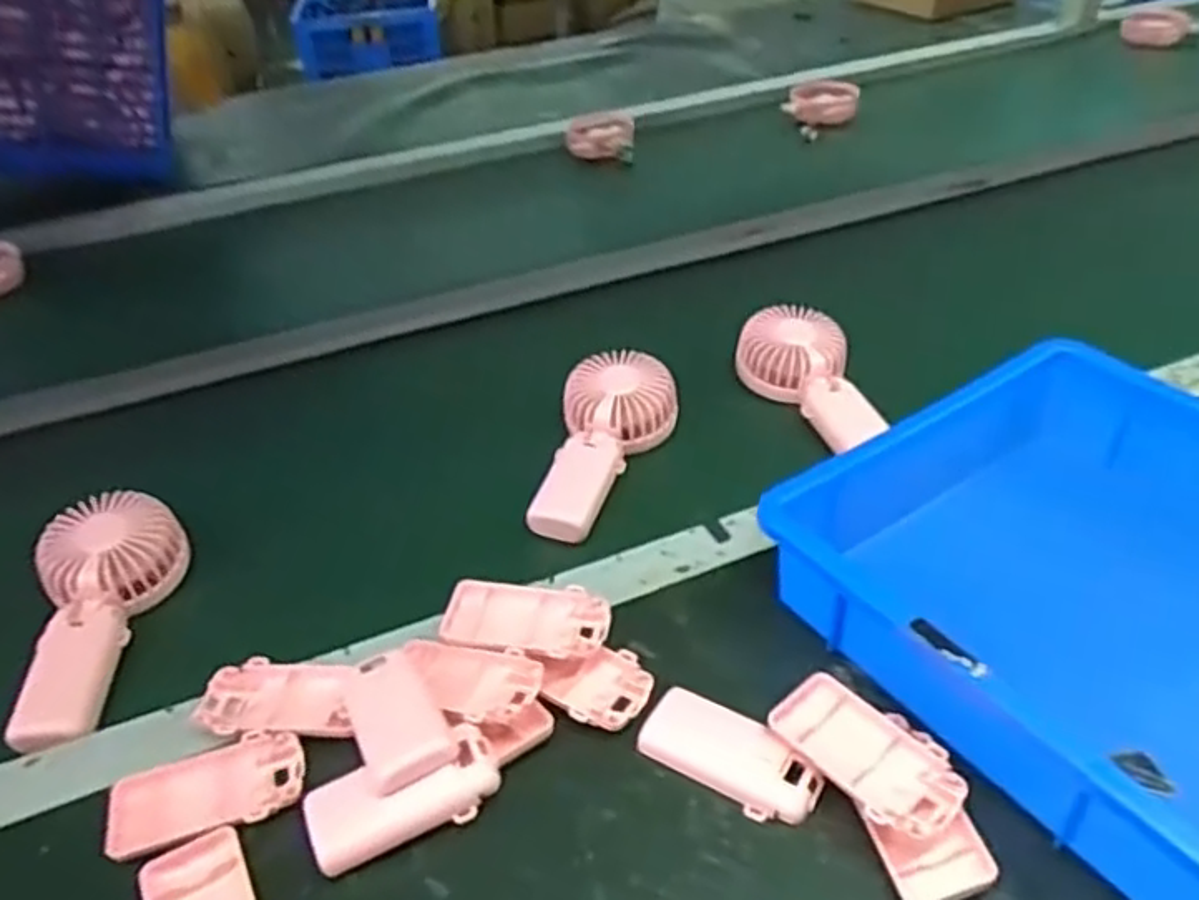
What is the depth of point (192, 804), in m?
0.472
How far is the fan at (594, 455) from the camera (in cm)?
69.6
